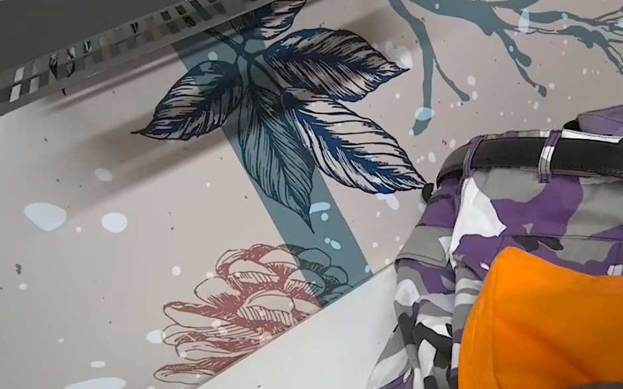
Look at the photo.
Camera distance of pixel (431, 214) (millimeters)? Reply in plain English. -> The distance between the lens and pixel (431, 214) is 565 millimeters.
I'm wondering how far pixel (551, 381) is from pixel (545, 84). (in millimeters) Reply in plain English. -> Pixel (545, 84) and pixel (551, 381) are 553 millimeters apart.
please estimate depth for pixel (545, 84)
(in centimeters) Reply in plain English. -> The distance from the camera to pixel (545, 84) is 67.4 centimeters.
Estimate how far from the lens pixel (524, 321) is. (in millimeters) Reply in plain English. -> From the lens, pixel (524, 321) is about 290 millimeters away.
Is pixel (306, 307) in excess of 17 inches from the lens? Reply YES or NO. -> YES
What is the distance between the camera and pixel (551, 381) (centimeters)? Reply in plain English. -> The camera sees pixel (551, 381) at a depth of 25.1 centimeters.
